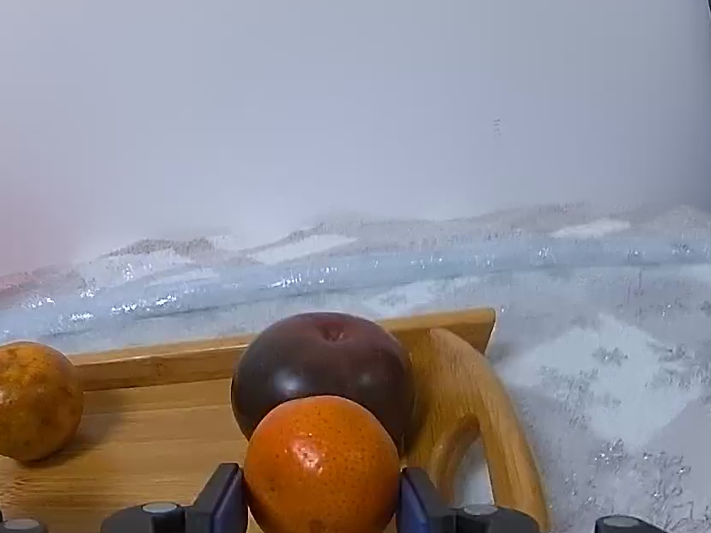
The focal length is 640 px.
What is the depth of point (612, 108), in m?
0.535
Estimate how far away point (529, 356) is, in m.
0.288
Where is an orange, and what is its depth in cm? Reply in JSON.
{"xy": [321, 468], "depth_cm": 12.8}
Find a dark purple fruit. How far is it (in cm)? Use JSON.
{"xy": [317, 352], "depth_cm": 21.4}
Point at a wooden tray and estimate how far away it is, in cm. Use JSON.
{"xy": [159, 426], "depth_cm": 27.0}
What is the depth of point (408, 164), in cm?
58.7
